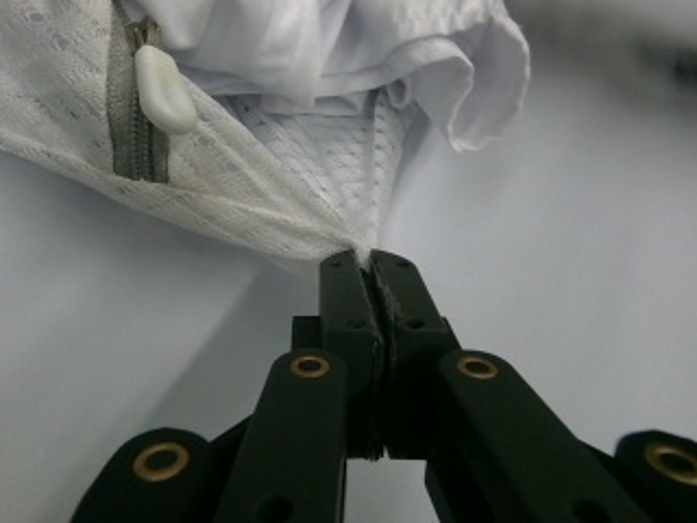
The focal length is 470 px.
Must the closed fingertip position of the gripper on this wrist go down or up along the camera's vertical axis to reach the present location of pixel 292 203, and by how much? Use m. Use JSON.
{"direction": "up", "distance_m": 0.021}

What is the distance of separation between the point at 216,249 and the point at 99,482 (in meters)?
0.08

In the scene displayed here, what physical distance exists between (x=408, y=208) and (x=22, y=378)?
11.4cm

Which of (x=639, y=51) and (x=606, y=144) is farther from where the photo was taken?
(x=639, y=51)

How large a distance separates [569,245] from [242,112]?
0.389 feet

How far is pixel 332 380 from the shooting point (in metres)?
0.07

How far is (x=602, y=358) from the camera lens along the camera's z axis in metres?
0.15

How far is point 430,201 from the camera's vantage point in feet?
0.51

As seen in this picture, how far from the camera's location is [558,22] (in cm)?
21.7

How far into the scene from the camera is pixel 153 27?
113 mm

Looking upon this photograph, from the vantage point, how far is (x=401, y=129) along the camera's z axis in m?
0.16

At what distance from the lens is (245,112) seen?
0.476ft

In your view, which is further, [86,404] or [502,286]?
[502,286]

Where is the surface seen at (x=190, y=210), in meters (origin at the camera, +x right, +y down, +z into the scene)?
(-0.034, -0.011, 0.100)

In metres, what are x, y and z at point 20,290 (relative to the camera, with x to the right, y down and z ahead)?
(-0.081, 0.007, 0.111)

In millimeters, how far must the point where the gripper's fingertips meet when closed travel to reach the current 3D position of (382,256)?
11

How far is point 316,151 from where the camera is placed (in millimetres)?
140

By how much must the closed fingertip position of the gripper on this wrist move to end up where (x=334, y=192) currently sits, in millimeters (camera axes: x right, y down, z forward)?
(-7, -27, 22)

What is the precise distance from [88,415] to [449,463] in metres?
0.08

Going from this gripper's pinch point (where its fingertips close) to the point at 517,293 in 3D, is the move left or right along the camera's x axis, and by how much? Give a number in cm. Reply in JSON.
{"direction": "right", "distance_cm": 5.0}

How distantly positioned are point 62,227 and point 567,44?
0.21 meters

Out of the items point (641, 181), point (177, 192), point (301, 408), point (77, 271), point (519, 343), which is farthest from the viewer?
point (641, 181)

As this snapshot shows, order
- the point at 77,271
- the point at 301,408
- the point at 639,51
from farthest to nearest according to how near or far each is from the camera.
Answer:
the point at 639,51 → the point at 77,271 → the point at 301,408

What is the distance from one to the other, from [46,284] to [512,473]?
4.45 inches

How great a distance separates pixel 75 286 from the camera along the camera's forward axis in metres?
0.12

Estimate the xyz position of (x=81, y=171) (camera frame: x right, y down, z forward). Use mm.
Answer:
(-55, -19, 95)

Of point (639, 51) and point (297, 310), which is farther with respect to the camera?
point (639, 51)
